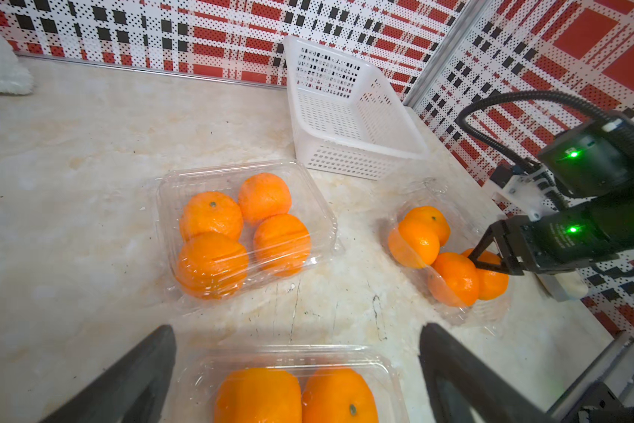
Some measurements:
Prompt: Would the small round bright-orange fruit @ 264,194 need a longer hook than the orange @ 259,394 to pull it in to the camera?
Response: yes

Prompt: Which fits the blank to make this true, farther from or closer to: 'the orange @ 259,394 is ___ the camera than the small round bright-orange fruit @ 264,194'?
Response: closer to

